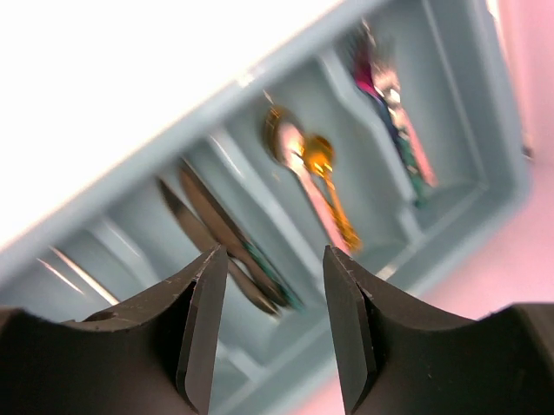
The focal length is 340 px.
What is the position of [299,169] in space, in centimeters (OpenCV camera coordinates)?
(2.3, -3.9, 35.6)

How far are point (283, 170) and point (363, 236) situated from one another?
13.9 centimetres

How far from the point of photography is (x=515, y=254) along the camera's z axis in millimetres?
408

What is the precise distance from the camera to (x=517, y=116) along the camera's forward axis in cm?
34.3

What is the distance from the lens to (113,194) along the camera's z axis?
0.754 ft

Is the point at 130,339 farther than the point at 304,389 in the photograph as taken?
No

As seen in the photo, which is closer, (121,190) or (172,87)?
(121,190)

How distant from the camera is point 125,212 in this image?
1.058 ft

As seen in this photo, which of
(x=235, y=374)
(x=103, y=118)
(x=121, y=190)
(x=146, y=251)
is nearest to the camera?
(x=121, y=190)

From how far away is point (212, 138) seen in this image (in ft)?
0.919

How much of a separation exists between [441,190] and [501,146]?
0.310 ft

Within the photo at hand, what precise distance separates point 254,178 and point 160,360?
9.37 inches

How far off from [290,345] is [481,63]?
0.348 metres

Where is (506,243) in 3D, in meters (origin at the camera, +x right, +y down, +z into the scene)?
(0.286, 0.045, 0.425)

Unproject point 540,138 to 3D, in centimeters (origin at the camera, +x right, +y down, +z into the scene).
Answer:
(38.0, -10.0, 49.2)

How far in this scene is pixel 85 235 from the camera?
28.7cm

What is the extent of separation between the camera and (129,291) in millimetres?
338

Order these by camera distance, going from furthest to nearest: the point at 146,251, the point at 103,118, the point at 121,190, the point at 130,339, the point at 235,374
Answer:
the point at 235,374 → the point at 146,251 → the point at 103,118 → the point at 121,190 → the point at 130,339

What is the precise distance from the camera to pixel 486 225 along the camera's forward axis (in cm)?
38.6

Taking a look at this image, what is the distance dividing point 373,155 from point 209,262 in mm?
257

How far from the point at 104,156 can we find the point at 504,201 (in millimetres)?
427

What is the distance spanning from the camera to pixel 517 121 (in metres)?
0.345

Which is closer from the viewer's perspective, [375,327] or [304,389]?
[375,327]
